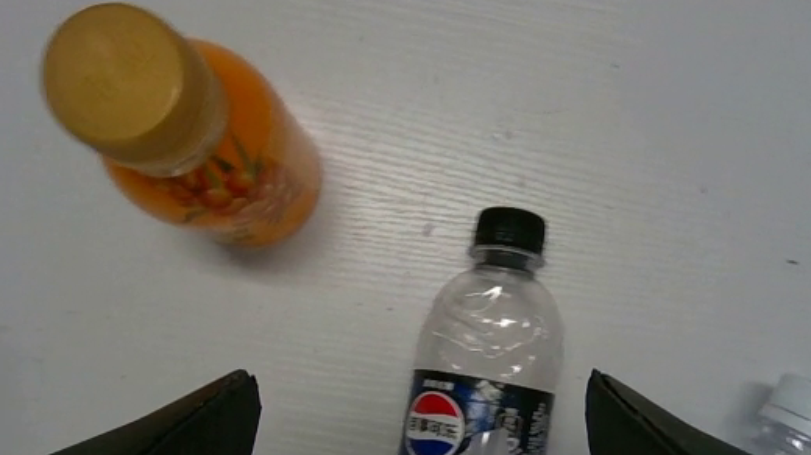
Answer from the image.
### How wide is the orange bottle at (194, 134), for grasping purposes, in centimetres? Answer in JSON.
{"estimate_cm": 5.8}

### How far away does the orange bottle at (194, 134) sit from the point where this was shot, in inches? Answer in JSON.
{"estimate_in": 6.7}

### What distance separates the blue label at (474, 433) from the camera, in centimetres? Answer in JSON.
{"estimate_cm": 21.8}

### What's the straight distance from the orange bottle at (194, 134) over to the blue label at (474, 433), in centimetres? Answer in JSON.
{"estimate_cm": 13.2}

